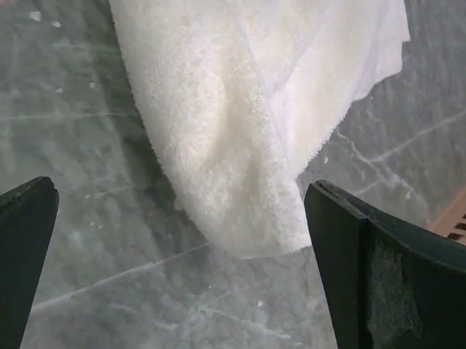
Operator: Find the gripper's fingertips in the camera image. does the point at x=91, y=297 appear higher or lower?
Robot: Lower.
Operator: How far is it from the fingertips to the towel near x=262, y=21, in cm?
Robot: 11.1 cm.
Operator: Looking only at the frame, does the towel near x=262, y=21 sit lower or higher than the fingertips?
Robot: Higher.
